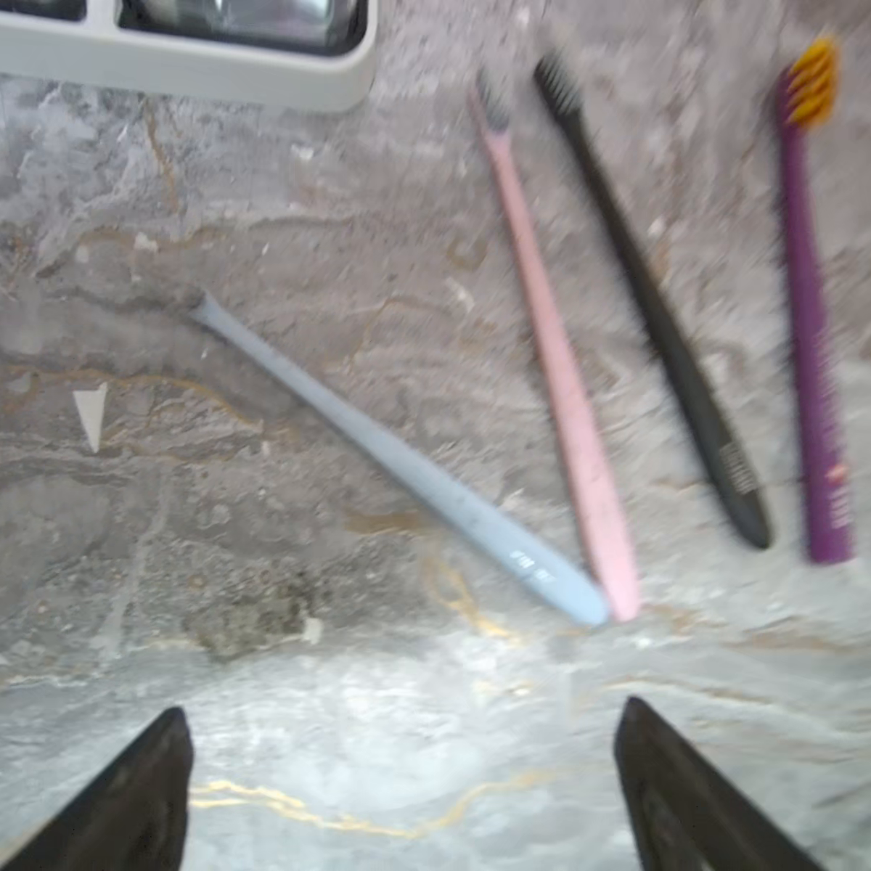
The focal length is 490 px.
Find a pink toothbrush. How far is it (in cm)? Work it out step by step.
Position in the image: (607, 542)
Opposite edges: (475, 87), (629, 619)
Size in pixels = sqrt((629 - 475)**2 + (619 - 87)**2) = 554 px
Actual size ~ 18.0 cm
Distance = focal length * actual size / size in pixels = 490 * 18.0 / 554 = 15.9 cm
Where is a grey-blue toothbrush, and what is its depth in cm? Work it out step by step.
Position in the image: (520, 551)
Opposite edges: (191, 299), (607, 618)
Size in pixels = sqrt((607 - 191)**2 + (618 - 299)**2) = 524 px
Actual size ~ 17.0 cm
Distance = focal length * actual size / size in pixels = 490 * 17.0 / 524 = 15.9 cm
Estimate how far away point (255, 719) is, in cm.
15.4
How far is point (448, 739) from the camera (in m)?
0.163
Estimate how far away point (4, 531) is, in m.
0.145
